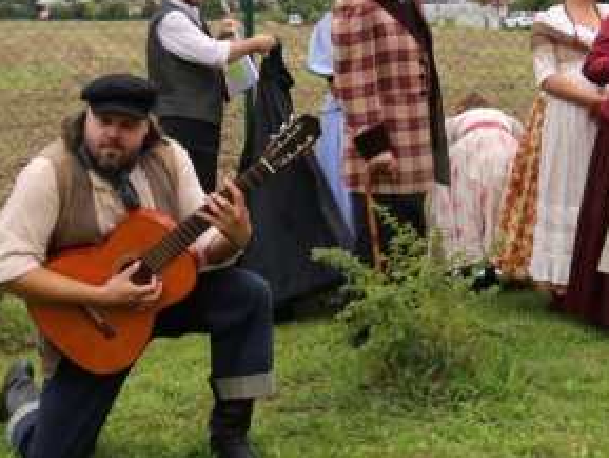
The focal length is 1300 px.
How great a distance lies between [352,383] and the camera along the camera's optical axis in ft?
18.0

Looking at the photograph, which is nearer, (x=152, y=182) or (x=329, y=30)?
(x=152, y=182)

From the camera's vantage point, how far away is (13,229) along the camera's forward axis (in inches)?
170

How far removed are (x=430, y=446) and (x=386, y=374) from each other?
66 cm

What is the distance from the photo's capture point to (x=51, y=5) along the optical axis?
30.4ft

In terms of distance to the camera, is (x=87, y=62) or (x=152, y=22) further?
(x=87, y=62)

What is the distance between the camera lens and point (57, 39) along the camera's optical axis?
10197 mm

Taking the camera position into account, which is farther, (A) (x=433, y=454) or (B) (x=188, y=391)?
(B) (x=188, y=391)

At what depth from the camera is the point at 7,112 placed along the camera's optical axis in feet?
46.3

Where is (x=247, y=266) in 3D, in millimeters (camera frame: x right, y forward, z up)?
(-290, 6759, -194)

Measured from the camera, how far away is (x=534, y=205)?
22.3 ft

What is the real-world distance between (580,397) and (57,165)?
2.30m

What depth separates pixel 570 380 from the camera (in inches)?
213

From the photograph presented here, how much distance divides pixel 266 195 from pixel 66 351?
2405 mm

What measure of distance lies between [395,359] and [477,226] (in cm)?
194

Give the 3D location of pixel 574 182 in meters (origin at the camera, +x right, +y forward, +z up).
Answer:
(1.36, 6.46, 0.23)

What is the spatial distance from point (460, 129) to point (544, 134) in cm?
67

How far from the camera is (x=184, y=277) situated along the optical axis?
4.45 metres

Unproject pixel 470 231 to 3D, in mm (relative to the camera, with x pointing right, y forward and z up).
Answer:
(914, 7076, -13)

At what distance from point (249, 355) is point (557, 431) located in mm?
1217

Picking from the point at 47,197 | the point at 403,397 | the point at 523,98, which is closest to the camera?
the point at 47,197

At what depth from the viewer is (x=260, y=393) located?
181 inches

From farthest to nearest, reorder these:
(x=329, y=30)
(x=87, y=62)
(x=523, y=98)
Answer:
(x=87, y=62), (x=523, y=98), (x=329, y=30)
